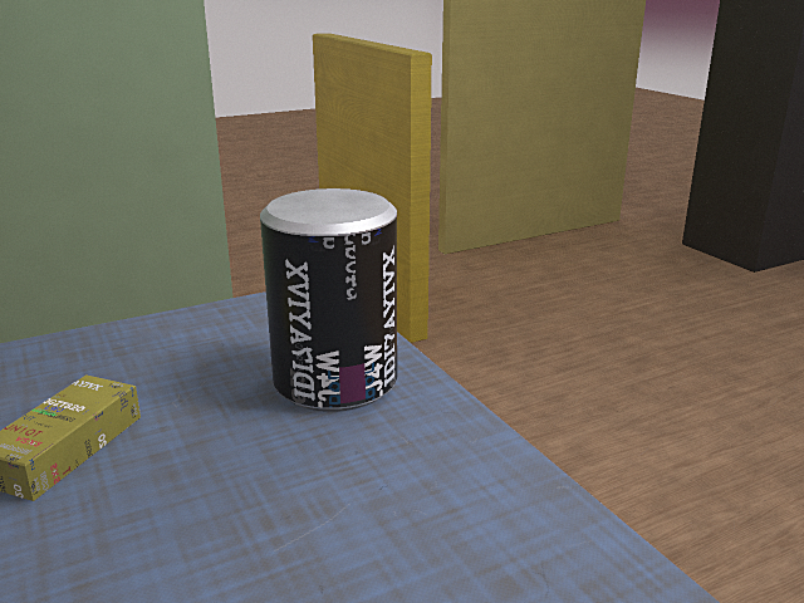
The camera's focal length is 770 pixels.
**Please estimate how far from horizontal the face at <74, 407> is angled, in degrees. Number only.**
0

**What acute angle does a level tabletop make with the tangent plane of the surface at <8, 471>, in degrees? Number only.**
90

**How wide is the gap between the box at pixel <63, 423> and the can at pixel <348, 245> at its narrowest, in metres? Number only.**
0.075

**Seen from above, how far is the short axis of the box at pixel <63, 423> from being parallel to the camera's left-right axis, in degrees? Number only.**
21

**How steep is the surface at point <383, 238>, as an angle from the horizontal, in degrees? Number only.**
90

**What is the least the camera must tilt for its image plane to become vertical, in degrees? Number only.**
24

